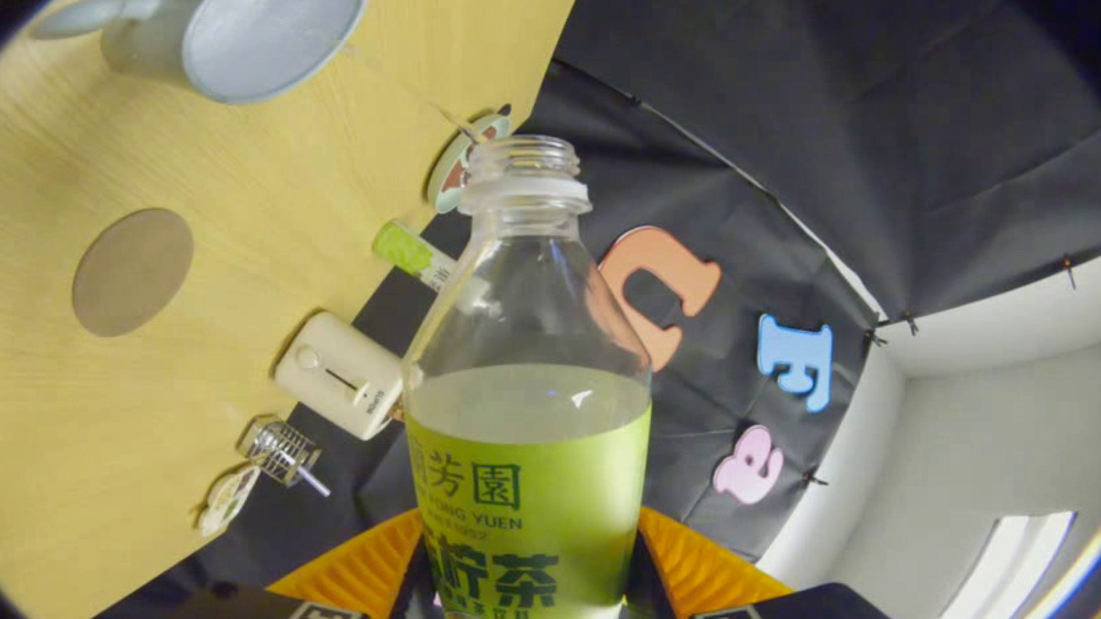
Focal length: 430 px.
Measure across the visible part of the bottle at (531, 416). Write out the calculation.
Actual span ≈ 5.5 cm
Endpoints: (405, 416), (650, 416)
Apparent span = 650 − 405 = 245 px
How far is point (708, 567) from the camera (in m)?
0.086
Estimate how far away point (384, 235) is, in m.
0.601
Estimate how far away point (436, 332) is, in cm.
9.6
